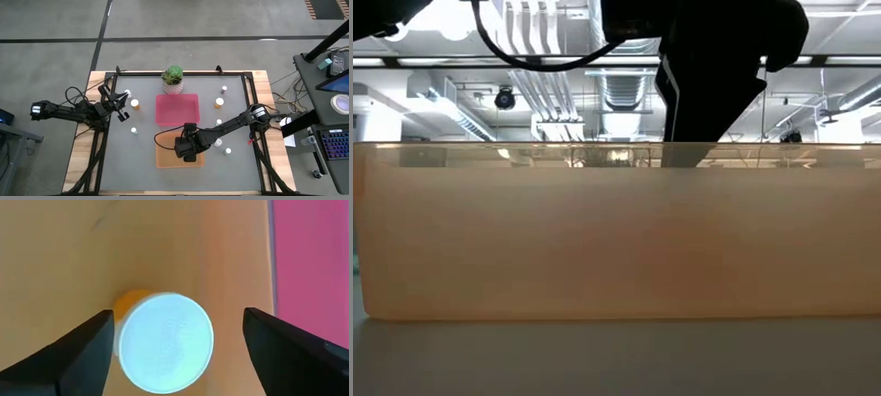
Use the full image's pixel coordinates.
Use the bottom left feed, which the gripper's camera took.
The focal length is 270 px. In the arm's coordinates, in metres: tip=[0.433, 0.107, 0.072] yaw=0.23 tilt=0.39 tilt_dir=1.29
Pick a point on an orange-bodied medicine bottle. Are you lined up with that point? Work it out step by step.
Orange-bodied medicine bottle: at (164, 342)
Where the gripper would land: (176, 316)
Gap right in the picture ≈ -0.005 m
Gap up in the picture ≈ -0.012 m
Picture right, in the arm's axes = (cos(yaw), sin(yaw)) = (cos(0.23), sin(0.23)) = (0.974, 0.228)
Picture up, in the arm's axes = (-sin(yaw), cos(yaw)) = (-0.228, 0.974)
Move = gap right · picture right + gap up · picture up = -0.005 · (0.974, 0.228) + (-0.012) · (-0.228, 0.974) = (-0.002, -0.013) m
Target = tip + move = (0.433, 0.107) + (-0.002, -0.013) = (0.431, 0.094) m
Distance to move = √((-0.002)² + (-0.013)²) = 0.013 m
Lined up (within 0.02 m)? 0.013 < 0.02, so yes
